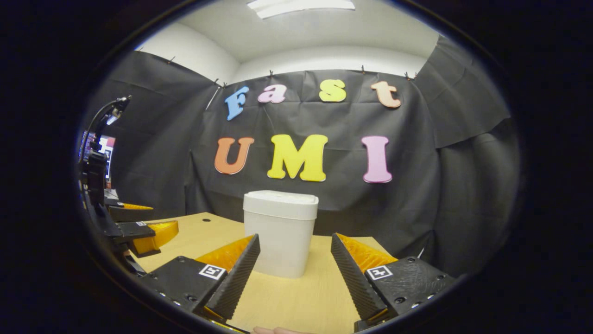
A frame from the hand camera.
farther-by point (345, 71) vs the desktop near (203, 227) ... 25.3 centimetres
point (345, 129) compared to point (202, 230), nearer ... point (202, 230)
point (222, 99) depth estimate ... 109.2 centimetres
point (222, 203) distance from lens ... 92.3 centimetres
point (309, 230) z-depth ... 34.9 centimetres
